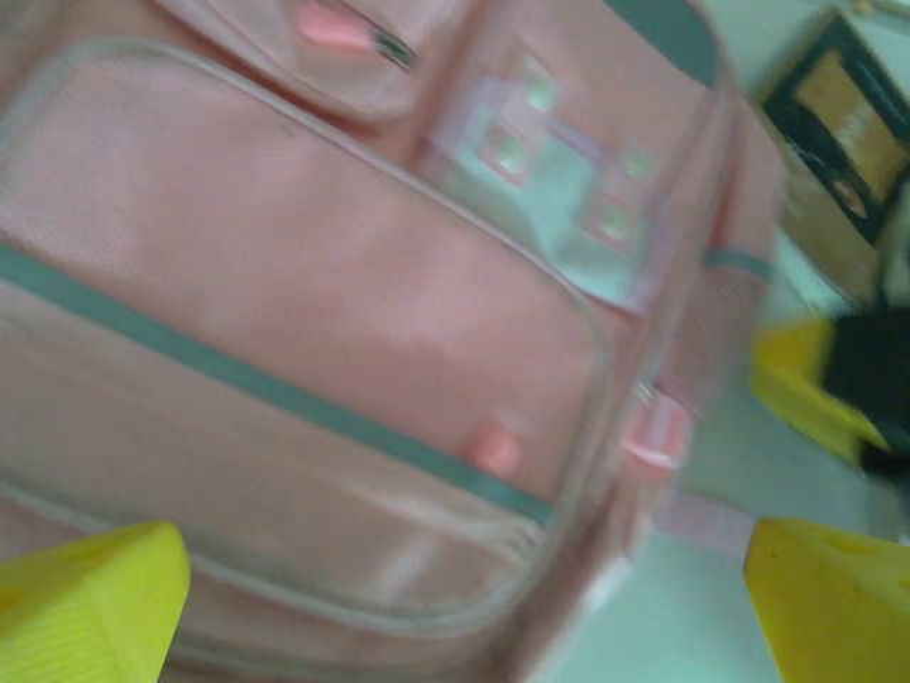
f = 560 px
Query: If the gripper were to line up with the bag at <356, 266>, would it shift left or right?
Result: It's left for the bag at <356, 266>.
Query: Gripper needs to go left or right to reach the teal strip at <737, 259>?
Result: I'm going with right.
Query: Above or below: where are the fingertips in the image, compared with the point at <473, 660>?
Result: In the image, the fingertips are above the point at <473, 660>.
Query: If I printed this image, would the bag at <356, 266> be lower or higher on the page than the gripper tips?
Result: The bag at <356, 266> is higher in the image.
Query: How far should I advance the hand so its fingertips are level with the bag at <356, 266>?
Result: Close to 11.0 cm.
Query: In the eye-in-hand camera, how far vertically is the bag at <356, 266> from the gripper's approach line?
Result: Approximately 1.3 cm up.
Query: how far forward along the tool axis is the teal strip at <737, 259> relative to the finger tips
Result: The teal strip at <737, 259>: 21.1 cm.
